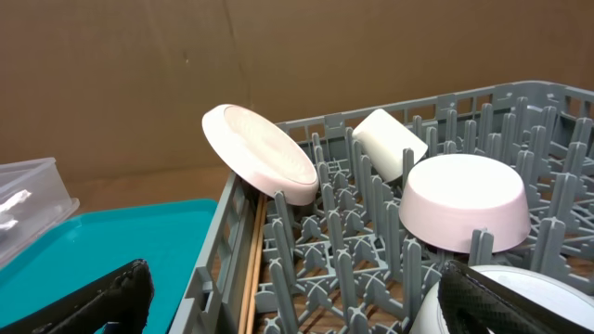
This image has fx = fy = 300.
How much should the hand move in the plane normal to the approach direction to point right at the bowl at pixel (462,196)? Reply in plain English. The in-plane displacement from the gripper axis to the bowl at pixel (462,196) amounts to 5.8 inches right and 2.4 inches down.
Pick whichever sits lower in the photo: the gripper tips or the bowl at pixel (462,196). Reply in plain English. The gripper tips are lower in the photo.
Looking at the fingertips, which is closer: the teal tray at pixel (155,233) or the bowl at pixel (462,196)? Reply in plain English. Checking the teal tray at pixel (155,233) against the bowl at pixel (462,196), the one nearer my gripper is the bowl.
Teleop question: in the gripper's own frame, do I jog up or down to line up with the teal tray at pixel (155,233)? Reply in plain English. To aim directly at the teal tray at pixel (155,233), the end effector must shift, in its own frame, down.
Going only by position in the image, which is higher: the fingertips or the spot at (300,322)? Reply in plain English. In the image, the fingertips appear higher than the spot at (300,322).
